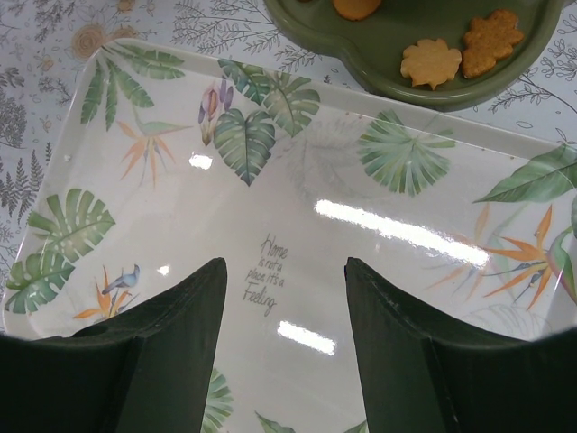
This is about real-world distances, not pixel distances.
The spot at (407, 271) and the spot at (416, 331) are twenty centimetres apart.
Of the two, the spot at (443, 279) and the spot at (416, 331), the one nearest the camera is the spot at (416, 331).
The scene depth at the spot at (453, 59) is twenty-six centimetres.
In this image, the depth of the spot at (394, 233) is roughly twenty-seven centimetres.
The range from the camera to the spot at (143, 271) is thirty-one centimetres.
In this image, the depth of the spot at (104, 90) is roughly thirty-four centimetres.
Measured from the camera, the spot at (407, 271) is twenty-seven centimetres away.
